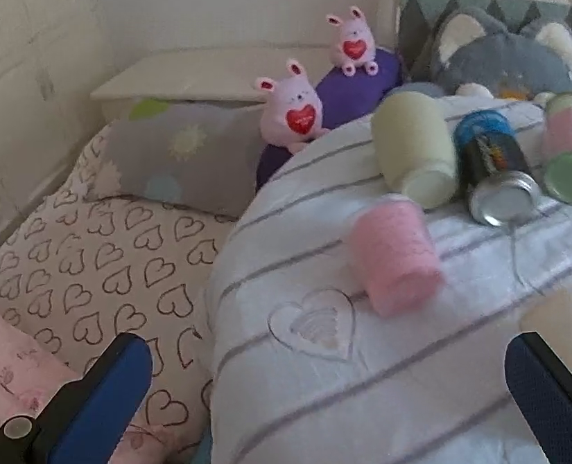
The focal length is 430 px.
I want to know how far the spot at pixel [157, 225] is from the camera. (Unit: inches)
44.6 inches
what is distance of the spot at pixel [555, 398] to the camera
(Unit: inches)
3.0 inches
Which one's nearer, the spot at pixel [466, 214] or the spot at pixel [317, 16]?
The spot at pixel [466, 214]
Measure how much further back the spot at pixel [46, 21] is relative to the spot at pixel [437, 148]. (Unit: inches)
45.9 inches
What distance is the spot at pixel [92, 194] from the camera at in inches?
50.8 inches
I want to know how far the spot at pixel [555, 398] is from the spot at pixel [92, 194]. (Unit: inches)
55.3 inches
Tell me the distance between the spot at pixel [157, 225] and the spot at pixel [437, 148]. (Unit: inches)
36.1 inches
